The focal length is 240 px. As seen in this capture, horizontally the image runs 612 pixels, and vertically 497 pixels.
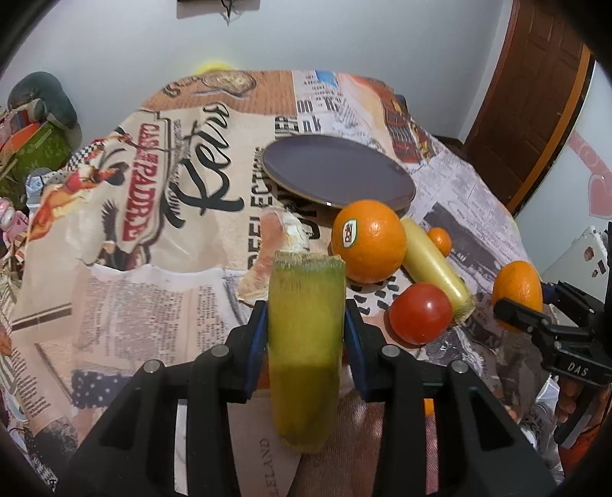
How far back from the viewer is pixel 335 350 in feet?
0.30

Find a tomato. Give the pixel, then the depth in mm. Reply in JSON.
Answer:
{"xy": [420, 313], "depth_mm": 143}

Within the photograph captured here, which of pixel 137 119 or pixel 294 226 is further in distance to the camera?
pixel 137 119

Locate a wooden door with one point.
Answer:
[536, 95]

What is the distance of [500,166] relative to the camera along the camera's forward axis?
54.50 inches

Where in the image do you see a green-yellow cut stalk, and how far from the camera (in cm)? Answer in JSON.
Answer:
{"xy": [303, 344], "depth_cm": 9.0}

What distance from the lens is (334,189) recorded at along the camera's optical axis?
260mm

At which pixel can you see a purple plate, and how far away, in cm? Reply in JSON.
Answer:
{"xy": [337, 176], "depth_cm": 27.9}

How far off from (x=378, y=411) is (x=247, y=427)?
3.36 inches

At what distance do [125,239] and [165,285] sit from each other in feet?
0.26

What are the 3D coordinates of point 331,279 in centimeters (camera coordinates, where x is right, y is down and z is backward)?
(1.0, 1.4, -9.9)

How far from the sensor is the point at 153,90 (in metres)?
0.84

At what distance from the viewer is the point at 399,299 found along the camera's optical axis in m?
0.16

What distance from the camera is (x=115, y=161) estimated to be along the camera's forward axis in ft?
0.74

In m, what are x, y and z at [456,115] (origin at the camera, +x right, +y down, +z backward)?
(1.330, -1.162, -1.529)

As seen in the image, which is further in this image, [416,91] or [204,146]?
[416,91]

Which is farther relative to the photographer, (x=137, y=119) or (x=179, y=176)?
(x=137, y=119)

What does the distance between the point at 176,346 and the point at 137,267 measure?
91 millimetres

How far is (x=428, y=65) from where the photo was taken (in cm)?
110.9

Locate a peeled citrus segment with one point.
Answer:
[267, 263]

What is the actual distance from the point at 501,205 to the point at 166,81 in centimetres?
144.0

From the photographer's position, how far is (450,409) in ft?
0.16
